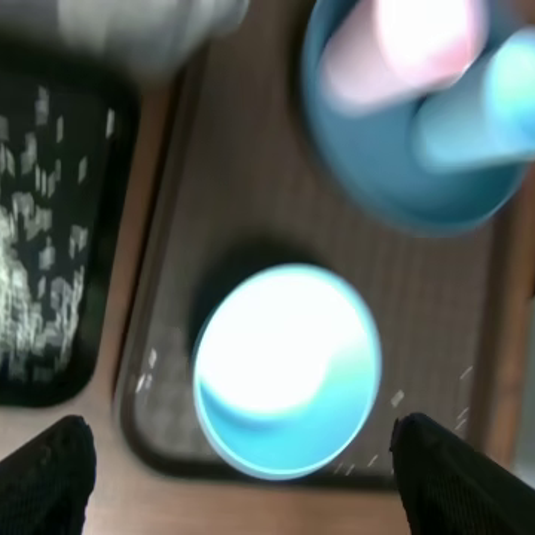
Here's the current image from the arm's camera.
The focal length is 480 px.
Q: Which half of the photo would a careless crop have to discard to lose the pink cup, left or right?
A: right
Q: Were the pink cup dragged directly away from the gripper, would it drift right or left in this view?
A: right
